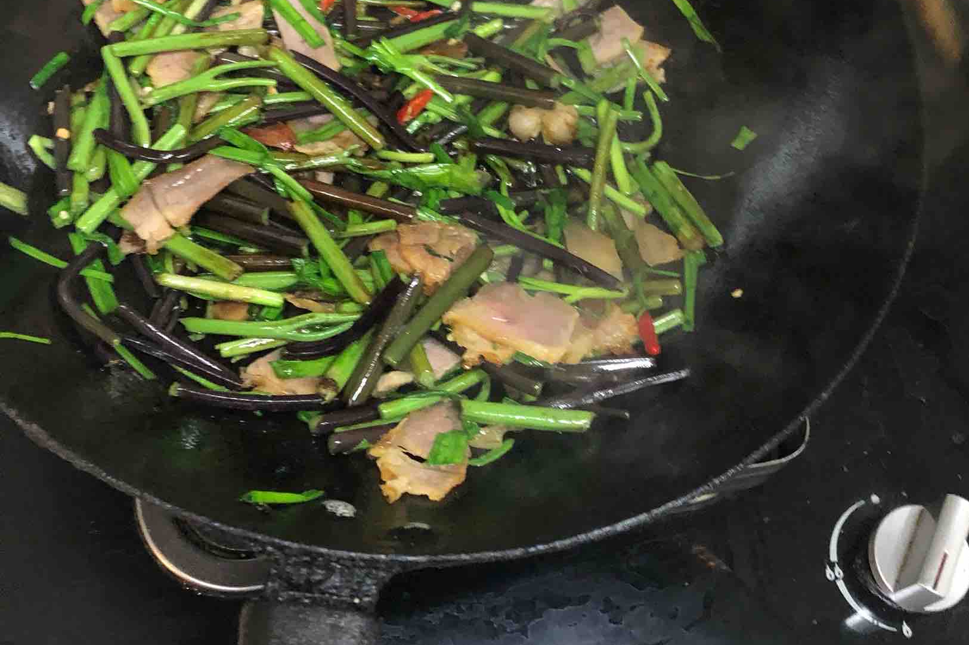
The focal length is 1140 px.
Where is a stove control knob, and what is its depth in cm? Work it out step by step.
Location: (923, 556)
Edges: (896, 607), (957, 497)
Size in pixels = sqrt((957 - 896)**2 + (607 - 497)**2) = 126 px
Real size ~ 4.1 cm
Depth = focal length * real size / size in pixels = 1140 * 4.1 / 126 = 37.1 cm
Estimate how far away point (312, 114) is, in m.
0.427
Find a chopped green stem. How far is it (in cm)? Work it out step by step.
Location: (272, 327)
Edges: (185, 327), (349, 327)
Size in pixels = 349 - 185 = 164 px
Real size ~ 5.7 cm
Depth = focal length * real size / size in pixels = 1140 * 5.7 / 164 = 39.6 cm
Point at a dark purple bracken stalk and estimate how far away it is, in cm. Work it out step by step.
Location: (540, 248)
Edges: (443, 206), (623, 286)
Size in pixels = sqrt((623 - 443)**2 + (286 - 206)**2) = 197 px
Real size ~ 7.3 cm
Depth = focal length * real size / size in pixels = 1140 * 7.3 / 197 = 42.2 cm
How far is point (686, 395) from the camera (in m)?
0.401
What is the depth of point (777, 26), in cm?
43.4
